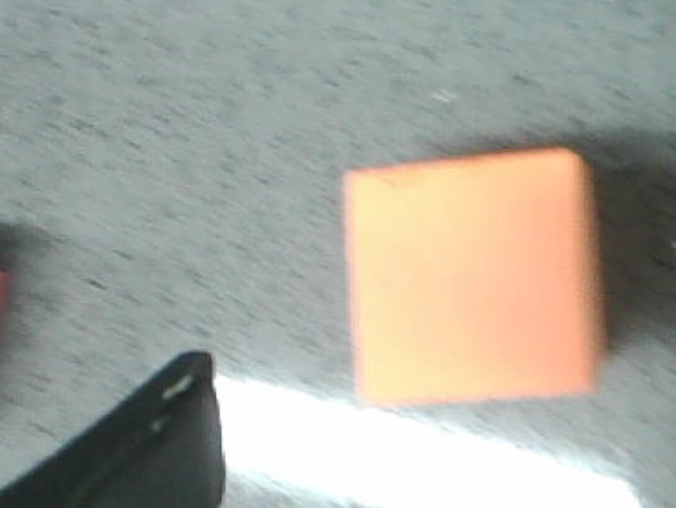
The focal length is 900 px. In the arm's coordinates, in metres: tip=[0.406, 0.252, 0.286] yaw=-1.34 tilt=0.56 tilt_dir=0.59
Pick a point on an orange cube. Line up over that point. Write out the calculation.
Orange cube: at (473, 250)
Going straight down, the gripper lands at: (590, 365)
Offset right in the image ≈ -0.028 m
Offset up in the image ≈ 0.029 m
Image right, in the arm's axes = (cos(yaw), sin(yaw)) = (cos(-1.34), sin(-1.34)) = (0.229, -0.973)
Image up, in the arm's axes = (-sin(yaw), cos(yaw)) = (0.973, 0.229)
Move = offset right × image right + offset up × image up = -0.028 × (0.229, -0.973) + 0.029 × (0.973, 0.229) = (0.022, 0.034) m
Target = tip + move = (0.406, 0.252) + (0.022, 0.034) = (0.428, 0.286) m
Distance to move = √(0.022² + 0.034²) = 0.040 m
Lined up before moving (within 0.02 m)? 0.040 ≥ 0.02, so no
